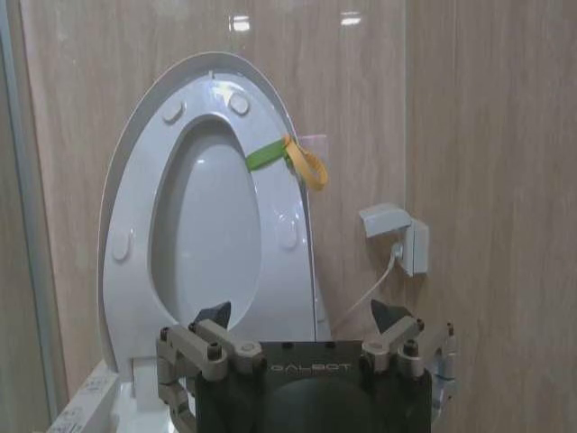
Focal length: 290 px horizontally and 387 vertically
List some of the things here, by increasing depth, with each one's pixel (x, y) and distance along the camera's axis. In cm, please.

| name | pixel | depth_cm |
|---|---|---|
| green and yellow strap | [306, 163] | 49.8 |
| white toilet | [186, 226] | 59.0 |
| white wall outlet box | [382, 218] | 72.1 |

